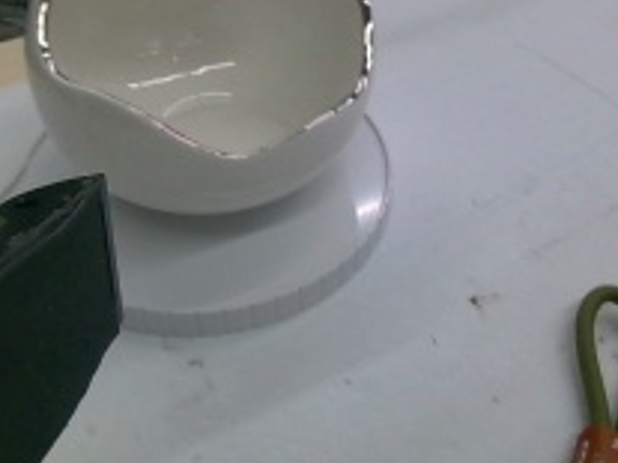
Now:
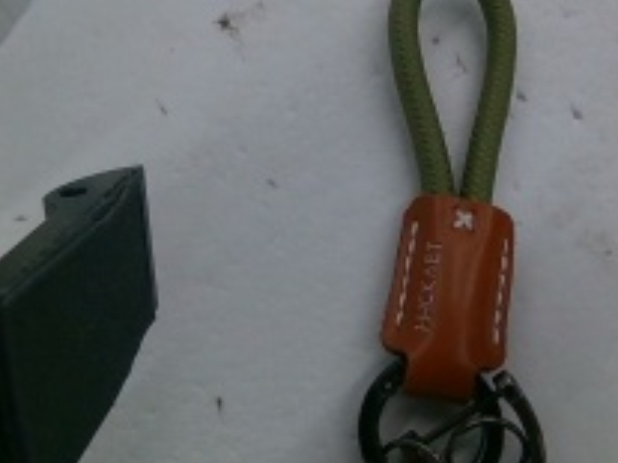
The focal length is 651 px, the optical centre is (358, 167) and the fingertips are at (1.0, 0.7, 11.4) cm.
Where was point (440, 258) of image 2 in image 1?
out of view
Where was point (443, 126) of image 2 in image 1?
[605, 389]
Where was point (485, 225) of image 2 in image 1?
out of view
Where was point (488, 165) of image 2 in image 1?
out of view
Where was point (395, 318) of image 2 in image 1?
out of view
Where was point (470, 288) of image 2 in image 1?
out of view
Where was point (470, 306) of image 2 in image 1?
out of view
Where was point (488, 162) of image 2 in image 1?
out of view
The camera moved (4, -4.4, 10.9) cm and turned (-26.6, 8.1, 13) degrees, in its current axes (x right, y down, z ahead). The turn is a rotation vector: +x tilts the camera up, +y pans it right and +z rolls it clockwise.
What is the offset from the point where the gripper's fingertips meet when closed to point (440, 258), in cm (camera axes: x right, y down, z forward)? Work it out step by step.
In image 1: out of view, so can't triangulate
Estimated depth ≈ 12.9 cm
Right of the camera = (x - centre x) · depth / focal length = (440 - 358) · 12.9 / 651 = 1.6 cm
Down from the camera = (y - centre y) · depth / focal length = (258 - 167) · 12.9 / 651 = 1.8 cm
From the fingertips = (right, down, depth) - fingertips = (1.6, 1.8, 12.9) - (1.0, 0.7, 11.4) = (0.6, 1.1, 1.5) cm
If I closed now, would that point be between the fingertips? maybe
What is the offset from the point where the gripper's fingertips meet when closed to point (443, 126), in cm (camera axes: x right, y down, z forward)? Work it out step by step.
In image 1: (605, 389)
Lens distortion: small
With the camera's turn undone = (605, 389) rotated by (26.6, -8.1, -13) degrees = (505, 31)
Disparity in y = 31 - 126 = -95 px
Pixels from centre = 31 - 167 = -136 px
Depth = (focal length · move down - pixels from centre · move ahead) / disparity = (651 · (-4.4) - (-136) · 10.9) / (-95) = (-2864.4 - (-1482.4)) / (-95) = -1382 / (-95) = 14.5 cm
Right of the camera = (x - centre x) · depth / focal length = (443 - 358) · 14.5 / 651 = 1.9 cm
Down from the camera = (y - centre y) · depth / focal length = (126 - 167) · 14.5 / 651 = -0.9 cm
From the fingertips = (right, down, depth) - fingertips = (1.9, -0.9, 14.5) - (1.0, 0.7, 11.4) = (0.9, -1.6, 3.1) cm
If I closed now, would that point be between the fingertips? no
